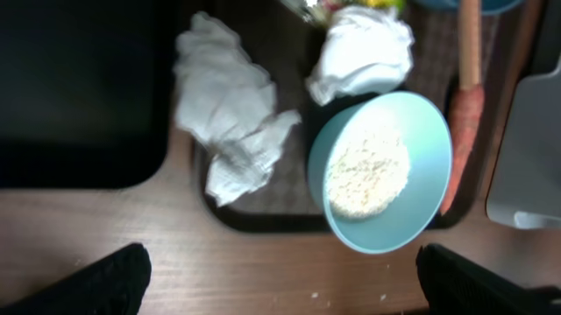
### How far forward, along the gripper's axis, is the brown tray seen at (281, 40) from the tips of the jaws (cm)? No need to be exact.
It's 15 centimeters.

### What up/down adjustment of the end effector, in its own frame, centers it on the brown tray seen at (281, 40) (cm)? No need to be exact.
It's 6 centimeters up in the gripper's frame.

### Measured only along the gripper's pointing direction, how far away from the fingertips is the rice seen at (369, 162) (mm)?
Estimated 140 millimeters.

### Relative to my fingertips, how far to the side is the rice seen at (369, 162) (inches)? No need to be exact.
3 inches to the right.

